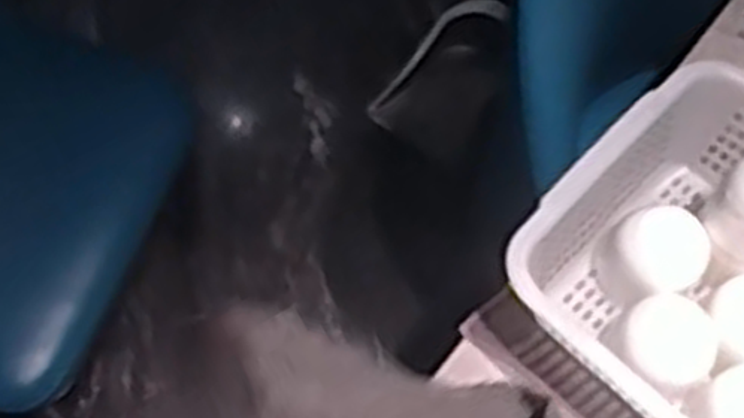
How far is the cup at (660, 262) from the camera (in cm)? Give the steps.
Edge pixels: (596, 256), (710, 256)
Actual size: about 8.7 cm
Size in pixels = 710 - 596 = 114 px
Focal length: about 1100 px
Depth = focal length * actual size / size in pixels = 1100 * 8.7 / 114 = 83.9 cm
